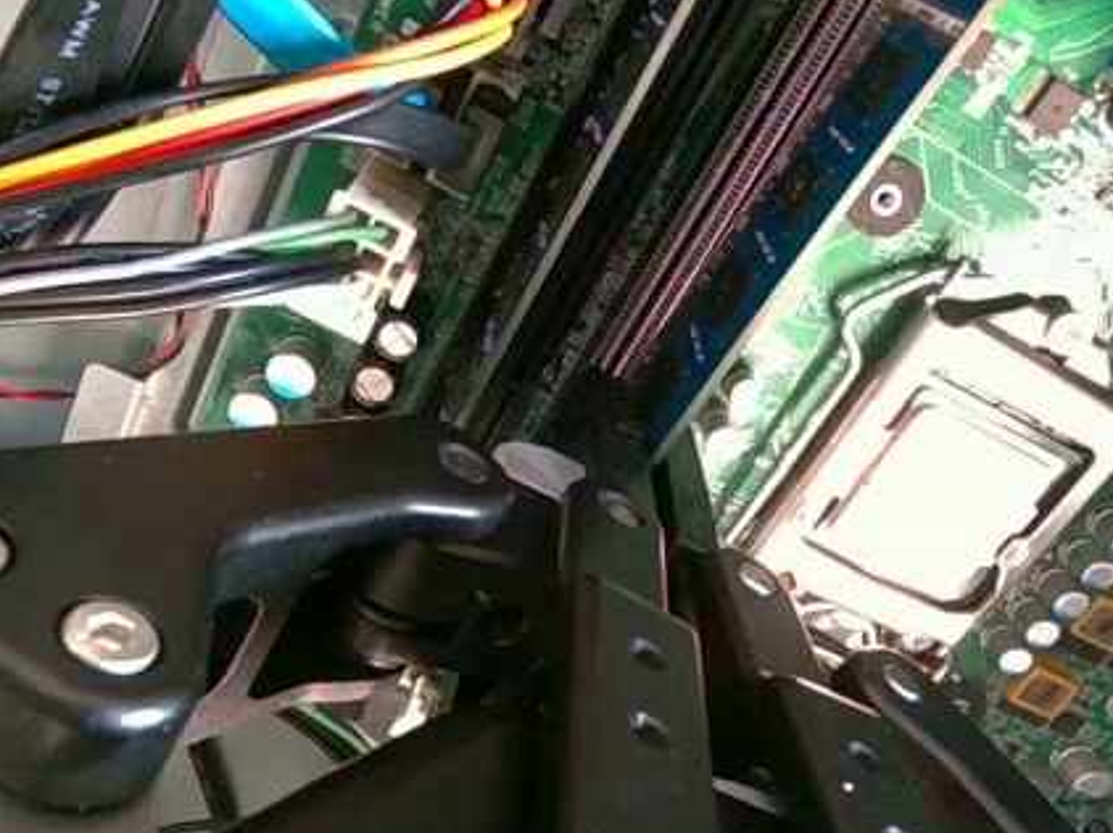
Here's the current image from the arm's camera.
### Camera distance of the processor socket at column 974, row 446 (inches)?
7 in

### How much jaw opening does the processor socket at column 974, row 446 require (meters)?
0.05 m

